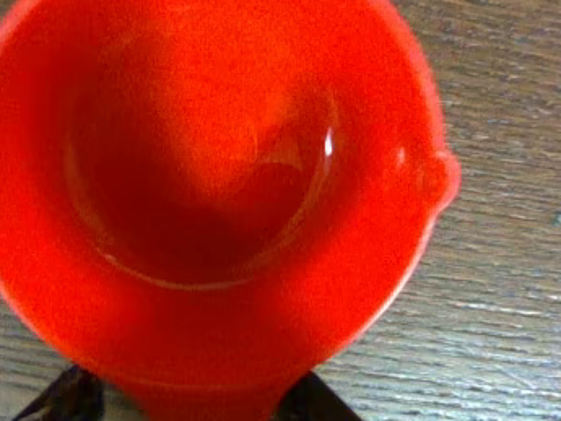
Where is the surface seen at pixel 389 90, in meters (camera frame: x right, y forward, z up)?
(0.016, 0.081, 0.018)

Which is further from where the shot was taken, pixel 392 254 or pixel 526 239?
pixel 526 239

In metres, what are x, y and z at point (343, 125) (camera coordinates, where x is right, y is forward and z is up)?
(0.010, 0.088, 0.014)

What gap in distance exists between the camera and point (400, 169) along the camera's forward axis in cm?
8.3

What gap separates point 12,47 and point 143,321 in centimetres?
4.6

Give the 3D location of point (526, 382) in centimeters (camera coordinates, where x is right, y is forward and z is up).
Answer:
(4.5, 10.6, -3.2)

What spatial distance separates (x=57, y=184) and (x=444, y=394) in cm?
8.0

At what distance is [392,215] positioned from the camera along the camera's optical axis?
8.3cm

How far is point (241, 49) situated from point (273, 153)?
18 millimetres

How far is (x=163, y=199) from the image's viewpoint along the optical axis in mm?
89

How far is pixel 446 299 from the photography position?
102 millimetres

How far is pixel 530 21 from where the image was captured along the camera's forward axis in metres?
0.098

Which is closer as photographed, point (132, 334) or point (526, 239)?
point (132, 334)

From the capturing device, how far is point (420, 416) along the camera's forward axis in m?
0.104

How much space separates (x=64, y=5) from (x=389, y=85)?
4.9 centimetres

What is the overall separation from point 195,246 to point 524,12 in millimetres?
70

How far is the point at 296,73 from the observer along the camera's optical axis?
87 millimetres

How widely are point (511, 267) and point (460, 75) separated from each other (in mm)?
36

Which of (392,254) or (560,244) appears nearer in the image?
(392,254)

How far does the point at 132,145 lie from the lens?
87 mm

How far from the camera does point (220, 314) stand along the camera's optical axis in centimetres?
8.9
